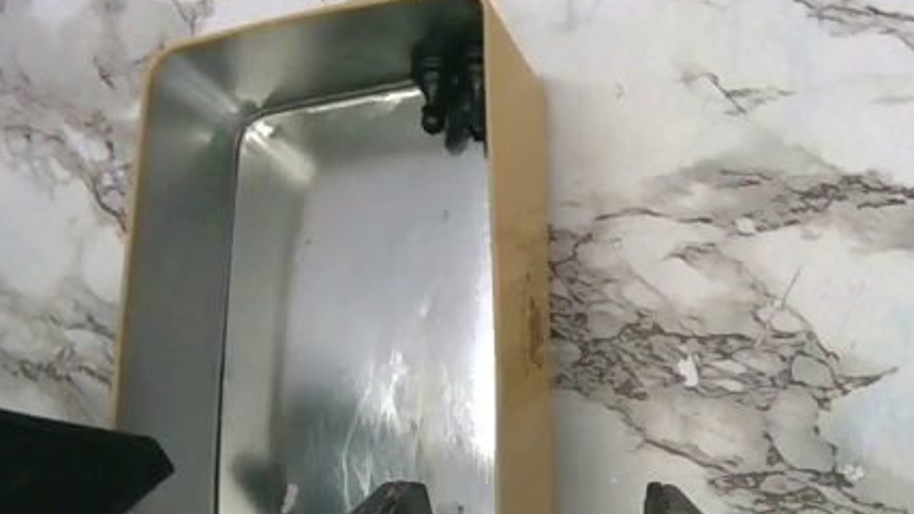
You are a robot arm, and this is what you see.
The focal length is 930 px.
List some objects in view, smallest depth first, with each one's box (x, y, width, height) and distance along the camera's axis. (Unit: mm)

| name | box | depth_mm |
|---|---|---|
| black chess piece | [411, 49, 36, 86] | 301 |
| black chess piece | [445, 71, 28, 83] | 303 |

